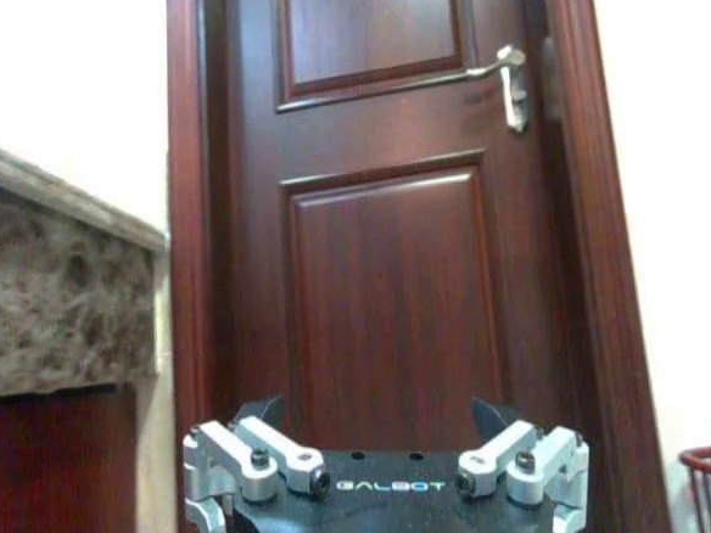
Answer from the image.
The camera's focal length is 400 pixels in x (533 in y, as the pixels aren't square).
**Question:** What's the range from the camera to the door at (390,223)?
**Answer:** It's roughly 0.853m from the lens.

**Question:** Find the depth of the point at (101,161).
**Answer:** About 0.664m from the camera.

**Question:** Find which of the point at (373,119) and the point at (647,161) lies farther from the camera.
**Answer:** Probably the point at (373,119).

**Question:** Can you tell me whether the point at (370,289) or the point at (117,341) is closer to the camera?
**Answer:** That's the point at (117,341).

**Question:** Which one is deeper in the image, the point at (654,101) or the point at (342,78)?
**Answer:** The point at (342,78) is farther.

